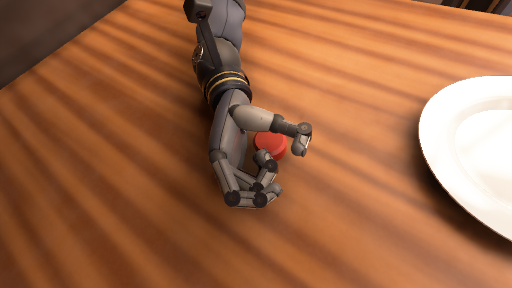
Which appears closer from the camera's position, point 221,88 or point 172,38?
point 221,88

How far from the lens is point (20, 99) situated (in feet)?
1.429

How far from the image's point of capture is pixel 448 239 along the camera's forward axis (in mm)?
222

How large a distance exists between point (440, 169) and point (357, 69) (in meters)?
0.187

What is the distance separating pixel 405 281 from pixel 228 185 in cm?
19.0

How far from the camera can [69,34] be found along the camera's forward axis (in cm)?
51.5

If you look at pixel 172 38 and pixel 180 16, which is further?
pixel 180 16

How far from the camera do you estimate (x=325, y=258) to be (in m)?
0.229

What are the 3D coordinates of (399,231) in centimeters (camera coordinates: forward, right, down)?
(23.1, 14.9, 9.1)

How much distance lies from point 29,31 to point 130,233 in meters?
0.501

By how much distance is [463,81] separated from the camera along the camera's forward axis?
288 millimetres

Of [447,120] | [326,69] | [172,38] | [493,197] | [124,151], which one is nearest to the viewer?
[493,197]

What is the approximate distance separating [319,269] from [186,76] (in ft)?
1.172

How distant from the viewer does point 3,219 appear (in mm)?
306

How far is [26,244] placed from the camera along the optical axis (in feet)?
0.928

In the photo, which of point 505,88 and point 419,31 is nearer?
point 505,88

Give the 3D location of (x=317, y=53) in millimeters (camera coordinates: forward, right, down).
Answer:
(382, 105, -155)

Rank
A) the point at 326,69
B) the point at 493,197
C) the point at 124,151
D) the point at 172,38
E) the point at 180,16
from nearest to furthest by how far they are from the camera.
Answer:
the point at 493,197, the point at 124,151, the point at 326,69, the point at 172,38, the point at 180,16

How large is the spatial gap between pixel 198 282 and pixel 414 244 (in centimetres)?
22.4

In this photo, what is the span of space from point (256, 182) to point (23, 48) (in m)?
0.590

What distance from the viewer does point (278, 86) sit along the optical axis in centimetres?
35.6

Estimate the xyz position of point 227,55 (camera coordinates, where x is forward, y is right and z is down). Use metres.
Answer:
(0.311, -0.040, -0.124)

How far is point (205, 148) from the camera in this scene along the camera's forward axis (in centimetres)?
31.7
